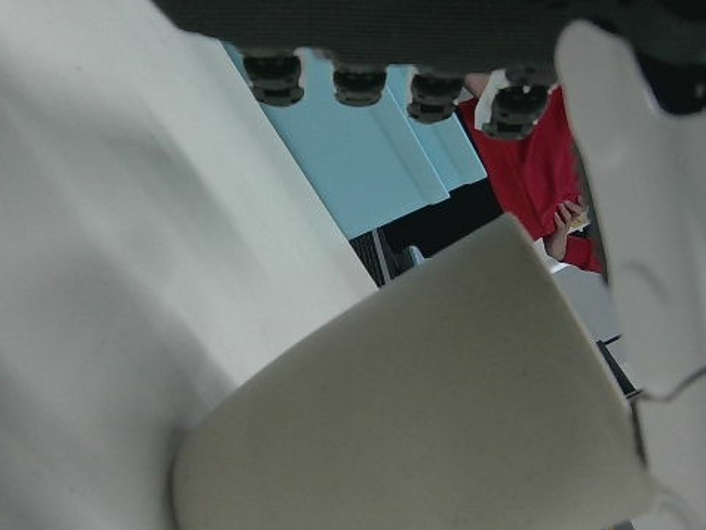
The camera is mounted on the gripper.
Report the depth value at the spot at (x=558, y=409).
12.3 cm
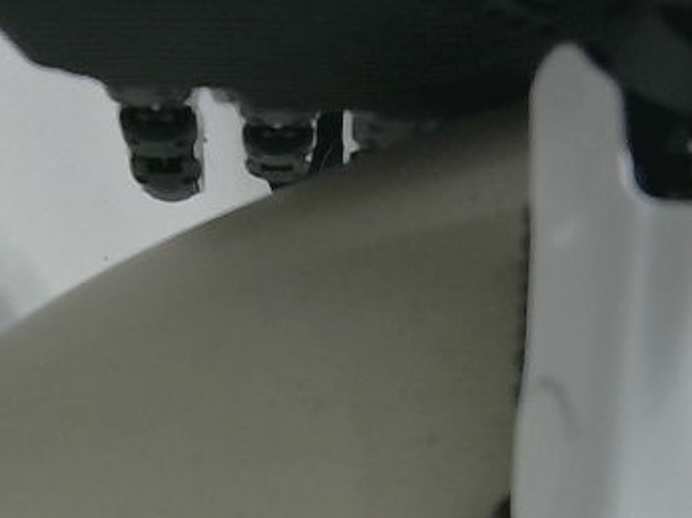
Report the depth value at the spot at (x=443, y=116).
10.8 cm
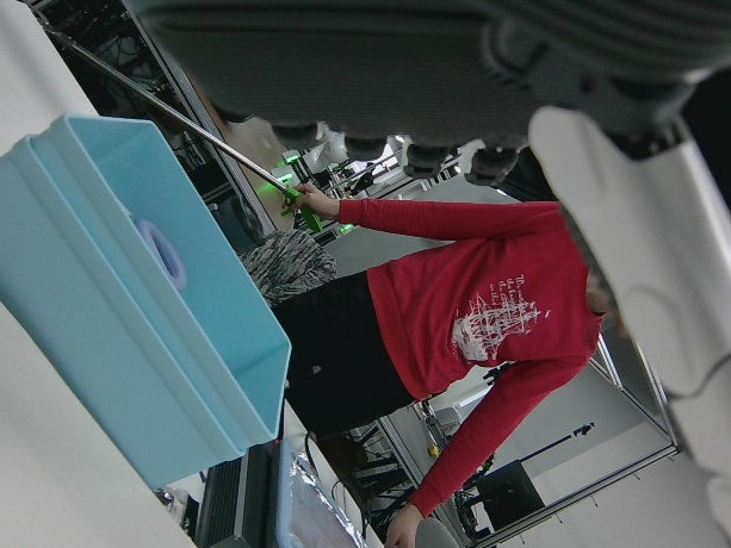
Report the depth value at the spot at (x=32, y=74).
70.1 cm
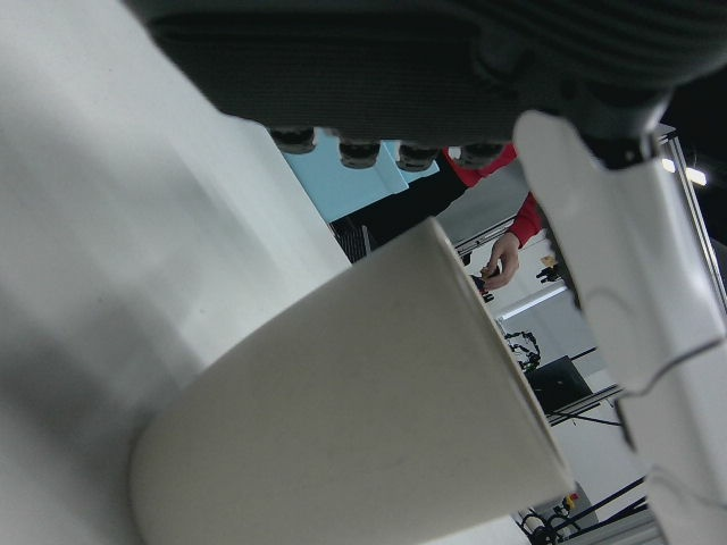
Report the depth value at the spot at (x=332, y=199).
52.1 cm
